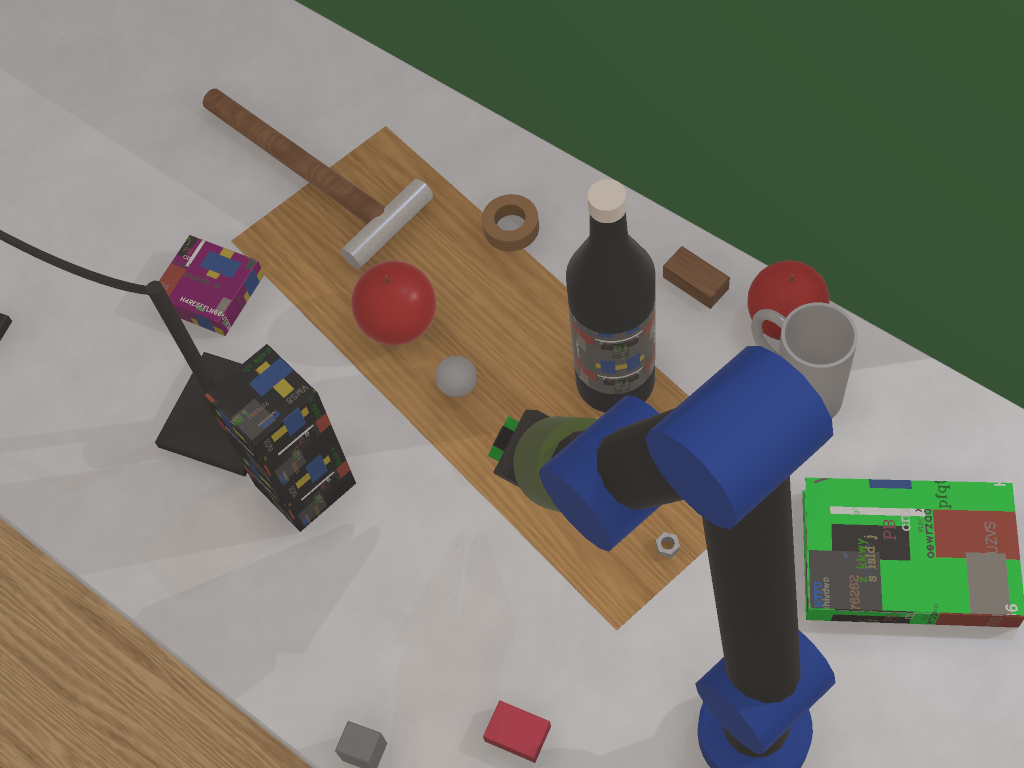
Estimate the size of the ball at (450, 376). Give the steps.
True span ≈ 3.9 cm
Edges: (435, 376), (476, 376)
Apparent span = 476 - 435 = 41 px
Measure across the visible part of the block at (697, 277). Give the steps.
True span ≈ 6.3 cm
Edges: (669, 259), (722, 294)
Apparent span = √((722 - 669)² + (294 - 259)²) = 64 px
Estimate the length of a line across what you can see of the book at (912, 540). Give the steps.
True span ≈ 12.8 cm
Edges: (911, 623), (914, 480)
Apparent span = √((914 - 911)² + (623 - 480)²) = 143 px
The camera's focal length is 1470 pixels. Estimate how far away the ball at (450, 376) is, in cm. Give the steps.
Depth = focal length · true span / apparent span = 1470 · 3.9 / 41 = 139.8 cm
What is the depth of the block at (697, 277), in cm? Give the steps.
Depth = focal length · true span / apparent span = 1470 · 6.3 / 64 = 144.7 cm
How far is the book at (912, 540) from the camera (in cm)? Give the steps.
Depth = focal length · true span / apparent span = 1470 · 12.8 / 143 = 131.6 cm
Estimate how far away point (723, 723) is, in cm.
112.7
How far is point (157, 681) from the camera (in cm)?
215.1
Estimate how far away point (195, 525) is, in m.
1.379
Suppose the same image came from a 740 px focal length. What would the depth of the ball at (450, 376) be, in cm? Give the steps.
Depth = focal length · true span / apparent span = 740 · 3.9 / 41 = 70.4 cm
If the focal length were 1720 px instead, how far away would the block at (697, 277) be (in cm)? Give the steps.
Depth = focal length · true span / apparent span = 1720 · 6.3 / 64 = 169.3 cm
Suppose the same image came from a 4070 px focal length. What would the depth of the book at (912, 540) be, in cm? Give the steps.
Depth = focal length · true span / apparent span = 4070 · 12.8 / 143 = 364.3 cm
